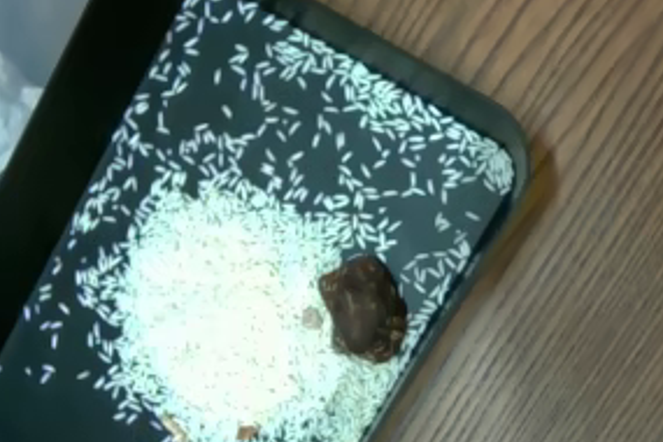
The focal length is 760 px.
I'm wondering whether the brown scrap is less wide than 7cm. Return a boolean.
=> true
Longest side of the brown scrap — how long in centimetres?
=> 4.4
